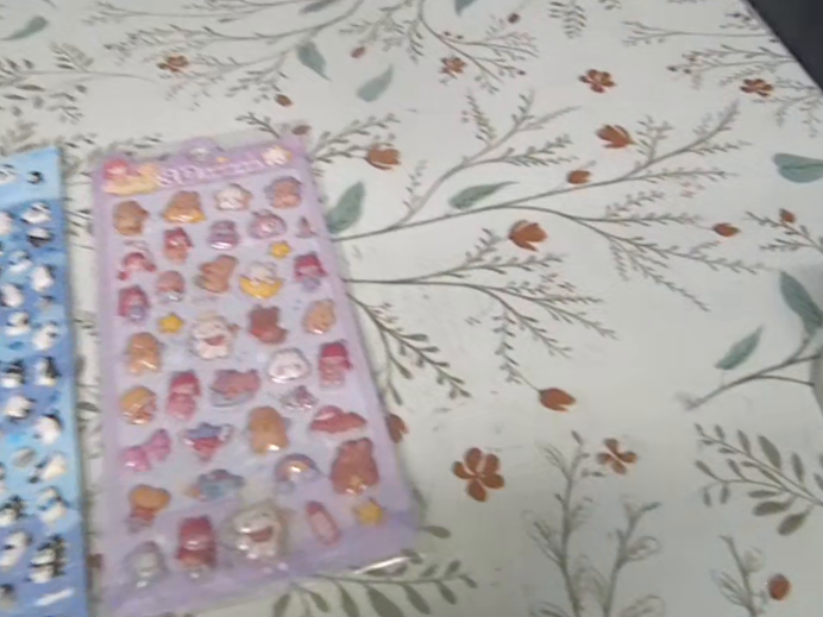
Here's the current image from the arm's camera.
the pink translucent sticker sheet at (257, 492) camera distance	26 cm
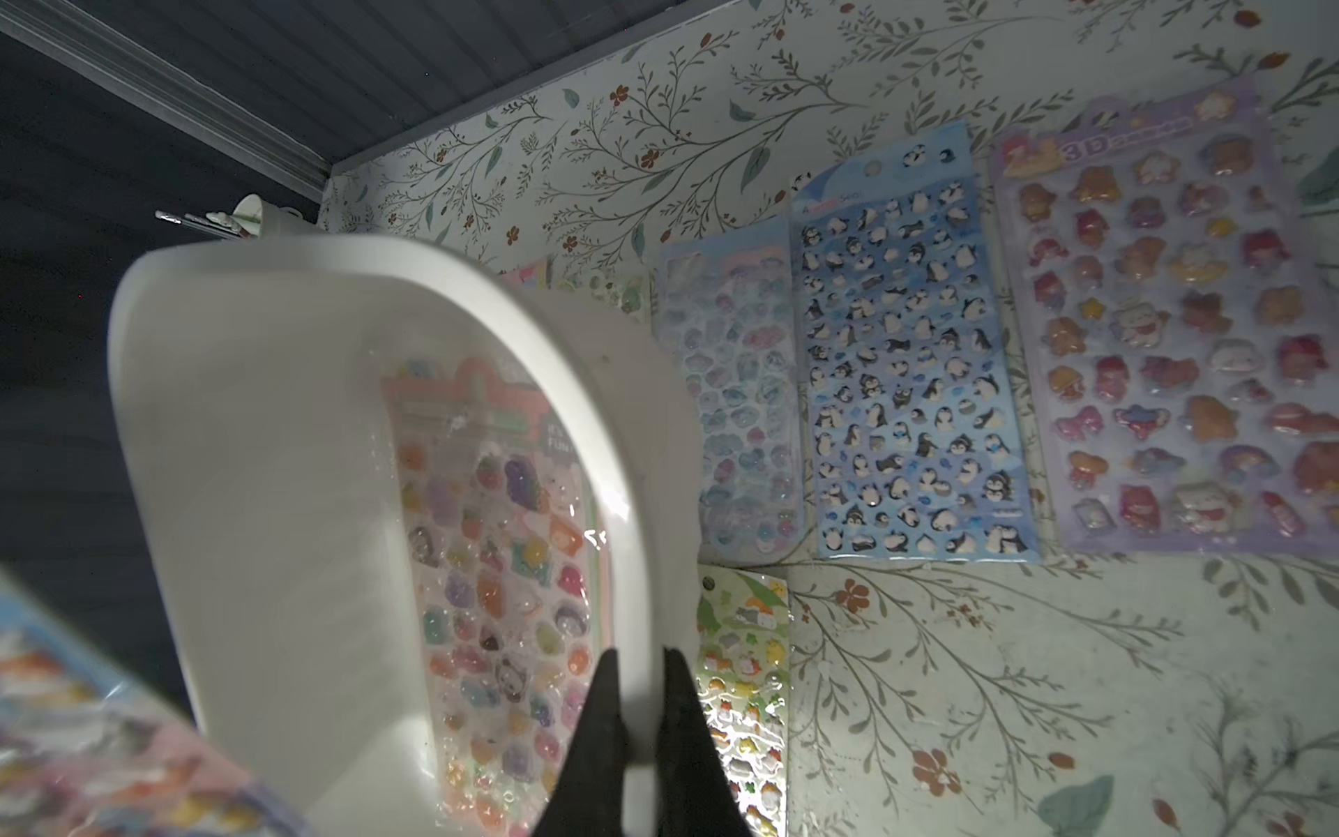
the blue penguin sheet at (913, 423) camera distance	25 cm
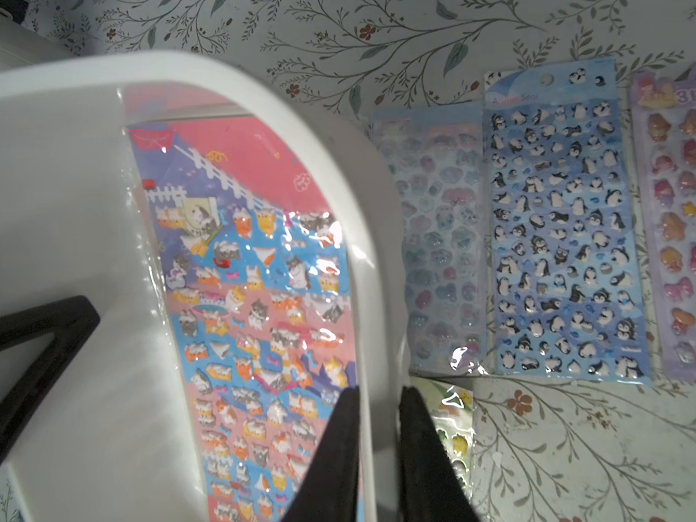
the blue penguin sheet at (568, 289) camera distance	25 cm
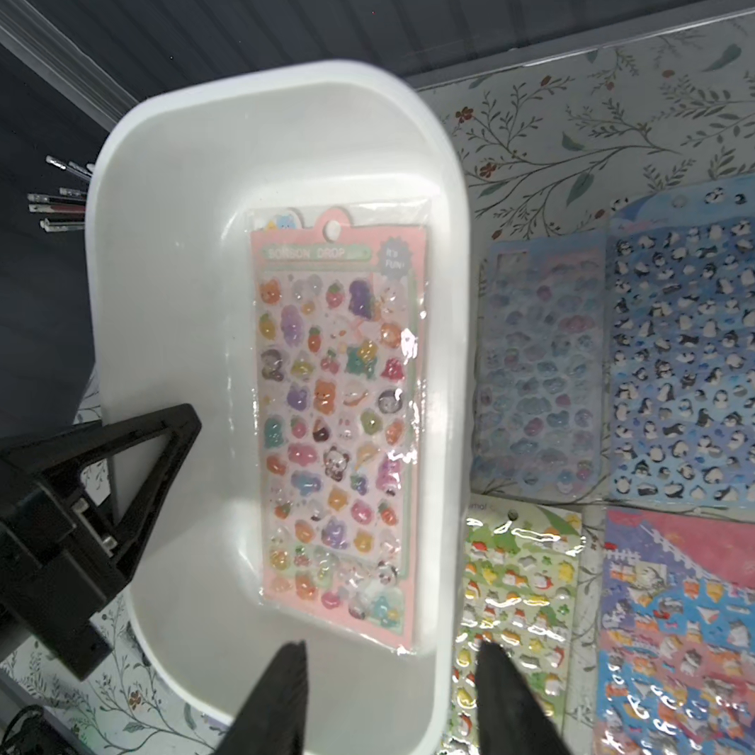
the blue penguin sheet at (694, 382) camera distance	32 cm
